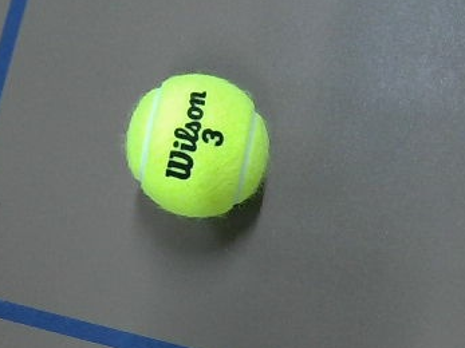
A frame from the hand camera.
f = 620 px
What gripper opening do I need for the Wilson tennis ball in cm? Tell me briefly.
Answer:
For the Wilson tennis ball, the width is 6.4 cm.
